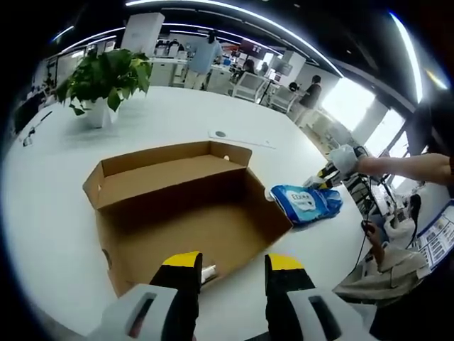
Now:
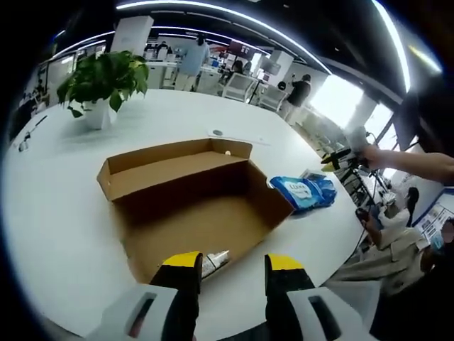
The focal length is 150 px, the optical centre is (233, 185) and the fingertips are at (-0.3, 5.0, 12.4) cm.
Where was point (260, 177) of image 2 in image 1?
[258, 187]
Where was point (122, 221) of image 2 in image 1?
[108, 229]
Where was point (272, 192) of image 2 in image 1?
[270, 205]
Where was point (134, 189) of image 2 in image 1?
[121, 197]
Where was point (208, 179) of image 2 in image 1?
[203, 186]
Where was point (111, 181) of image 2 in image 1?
[103, 185]
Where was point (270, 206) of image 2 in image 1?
[268, 219]
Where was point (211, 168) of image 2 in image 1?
[205, 176]
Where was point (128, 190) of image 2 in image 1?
[116, 198]
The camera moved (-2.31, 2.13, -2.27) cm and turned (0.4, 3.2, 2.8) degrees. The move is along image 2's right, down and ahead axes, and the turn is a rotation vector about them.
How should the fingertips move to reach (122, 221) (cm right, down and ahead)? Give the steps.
Same point in image 1: (108, 229)
Lens distortion: too large to triangulate
Estimated depth ≈ 17.6 cm
Right of the camera ≈ -16.9 cm
Down from the camera ≈ 5.5 cm
From the fingertips = (right, down, depth) − fingertips = (-16.9, 5.5, 17.6) − (-0.3, 5.0, 12.4) = (-16.6, 0.5, 5.2) cm
Between the fingers? no
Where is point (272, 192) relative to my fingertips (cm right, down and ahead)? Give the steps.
Same point in image 1: (270, 205)
Lens distortion: small
With the camera's turn undone = (270, 205) rotated by (-0.4, -3.2, -2.8) degrees = (262, 204)
Parallax in y = 204 − 192 = 12 px
Pixels from centre = 204 − 185 = 19 px
Depth = (focal length × move down − pixels from centre × move ahead) ÷ parallax = (150 × 2.13 − 19 × (-2.27)) ÷ 12 = (319.5 − (-43.13)) ÷ 12 = 362.63 ÷ 12 = 30.2 cm
Right of the camera = (x − centre x) × depth ÷ focal length = (272 − 233) × 30.2 ÷ 150 = 7.9 cm
Down from the camera = (y − centre y) × depth ÷ focal length = (192 − 185) × 30.2 ÷ 150 = 1.4 cm
From the fingertips = (right, down, depth) − fingertips = (7.9, 1.4, 30.2) − (-0.3, 5.0, 12.4) = (8.2, -3.6, 17.8) cm
Between the fingers? no
